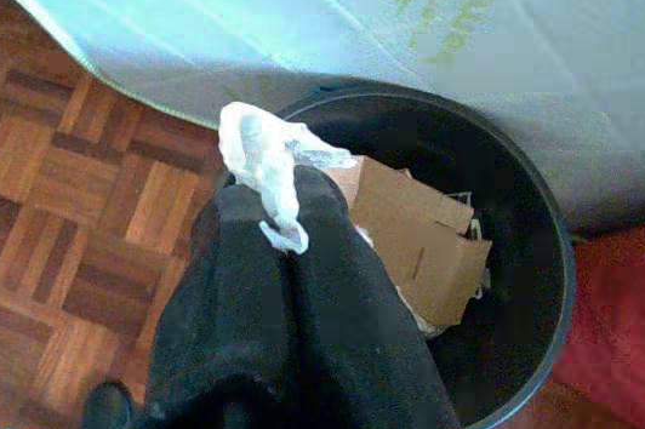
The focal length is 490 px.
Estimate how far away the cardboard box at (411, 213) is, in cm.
47.8
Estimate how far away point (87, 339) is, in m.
0.723
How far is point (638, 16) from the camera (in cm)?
26.5
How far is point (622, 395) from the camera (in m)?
0.483
